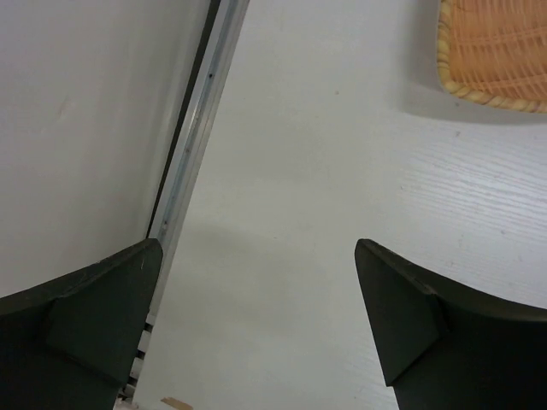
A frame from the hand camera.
Of the spot at x=90, y=299 and the metal rail at x=192, y=145, the one farther from the camera is the metal rail at x=192, y=145.
The spot at x=400, y=104 has a depth from the camera of 28 centimetres.
The z-distance from the camera to the spot at x=214, y=36 is 32 centimetres.
Relative to the camera, the spot at x=301, y=398 sits at a depth of 29 centimetres.
The distance between the lens and the spot at x=523, y=23 is 25 centimetres.
In camera coordinates, the spot at x=141, y=76 has a depth of 32 centimetres.
